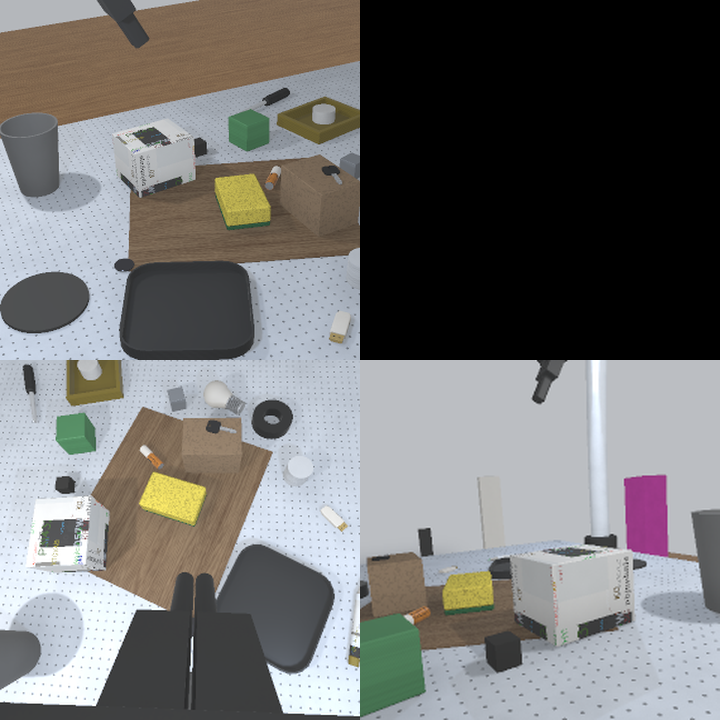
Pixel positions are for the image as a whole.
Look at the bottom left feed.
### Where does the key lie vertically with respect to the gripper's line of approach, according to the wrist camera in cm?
11.3 cm up

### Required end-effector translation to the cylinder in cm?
15.6 cm right, 4.8 cm up, 31.2 cm forward

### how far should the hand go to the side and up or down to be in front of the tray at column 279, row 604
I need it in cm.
12.0 cm right, 14.3 cm down

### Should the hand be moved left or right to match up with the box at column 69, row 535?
Left

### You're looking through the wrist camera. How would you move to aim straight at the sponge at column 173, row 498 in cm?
3.8 cm left, 0.5 cm up

